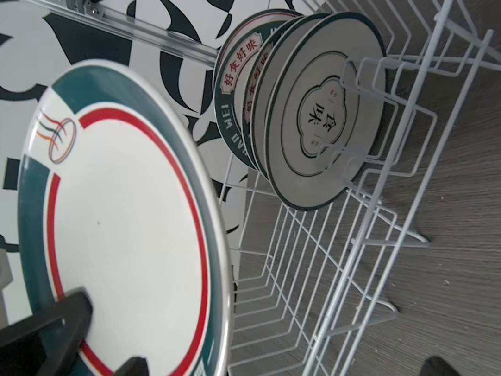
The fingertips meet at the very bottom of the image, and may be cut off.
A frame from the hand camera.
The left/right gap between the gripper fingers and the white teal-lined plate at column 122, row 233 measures 8.8 cm left.
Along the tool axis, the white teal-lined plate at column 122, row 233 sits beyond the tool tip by 7.3 cm.
